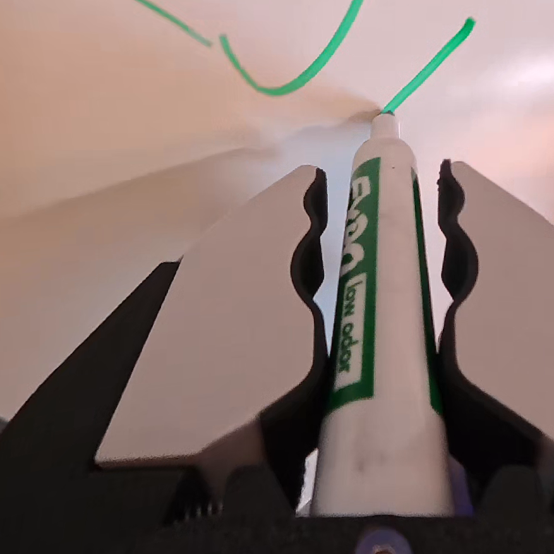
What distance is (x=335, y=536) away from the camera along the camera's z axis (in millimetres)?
55

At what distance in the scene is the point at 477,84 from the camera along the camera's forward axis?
14.6cm

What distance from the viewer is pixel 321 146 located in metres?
0.15

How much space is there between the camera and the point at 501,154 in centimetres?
15.4

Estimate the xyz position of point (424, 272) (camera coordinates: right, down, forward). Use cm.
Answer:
(2.8, -0.1, 9.3)

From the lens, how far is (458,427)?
73 mm

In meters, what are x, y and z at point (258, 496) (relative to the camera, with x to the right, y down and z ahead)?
(-0.001, 0.024, 0.064)

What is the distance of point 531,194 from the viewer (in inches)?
6.25

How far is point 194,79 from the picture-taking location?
0.487ft

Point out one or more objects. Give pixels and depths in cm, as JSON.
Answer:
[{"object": "green label", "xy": [358, 268], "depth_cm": 9.1}]

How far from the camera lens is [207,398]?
0.08 m
